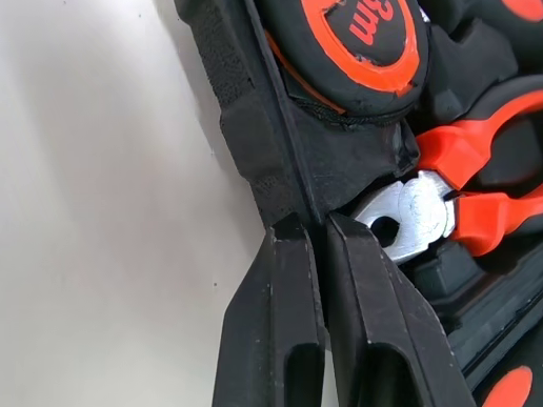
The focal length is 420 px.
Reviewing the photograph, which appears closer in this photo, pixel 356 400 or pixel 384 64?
pixel 356 400

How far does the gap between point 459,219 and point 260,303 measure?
78 millimetres

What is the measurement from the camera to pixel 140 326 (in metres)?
0.099

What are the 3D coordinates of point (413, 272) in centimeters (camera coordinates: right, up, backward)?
(4.1, -2.0, -12.0)

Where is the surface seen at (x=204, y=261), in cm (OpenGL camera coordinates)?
(-1.7, -1.5, -10.9)

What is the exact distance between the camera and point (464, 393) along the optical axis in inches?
2.19

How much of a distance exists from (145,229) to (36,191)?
0.026m

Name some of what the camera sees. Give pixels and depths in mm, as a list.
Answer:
- pliers (482, 221): 122 mm
- tape measure (359, 14): 106 mm

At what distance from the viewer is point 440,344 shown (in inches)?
2.43

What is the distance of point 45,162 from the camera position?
0.096 meters

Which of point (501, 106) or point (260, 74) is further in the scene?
point (501, 106)

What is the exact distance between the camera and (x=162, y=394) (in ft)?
0.324

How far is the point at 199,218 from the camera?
11.0cm

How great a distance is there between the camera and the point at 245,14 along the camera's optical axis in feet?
0.295

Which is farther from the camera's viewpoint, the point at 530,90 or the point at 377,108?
the point at 530,90

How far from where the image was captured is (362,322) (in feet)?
0.206

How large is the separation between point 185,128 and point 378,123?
5.2cm

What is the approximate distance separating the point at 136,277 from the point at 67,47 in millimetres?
59
